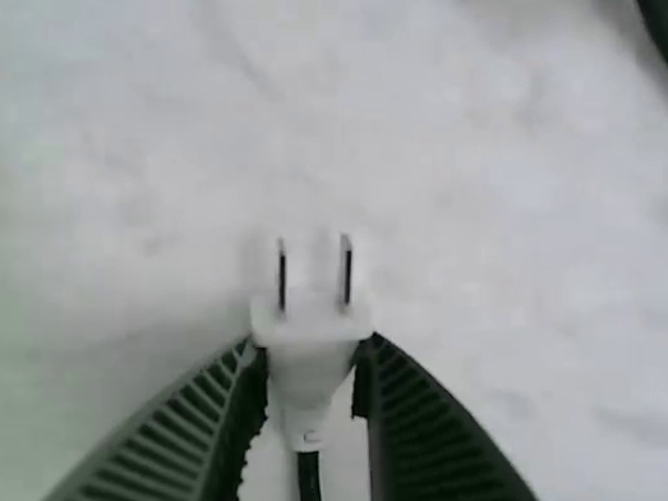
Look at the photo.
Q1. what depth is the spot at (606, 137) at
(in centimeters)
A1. about 11.6 cm

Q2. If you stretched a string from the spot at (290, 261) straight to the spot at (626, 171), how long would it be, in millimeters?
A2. about 70 mm

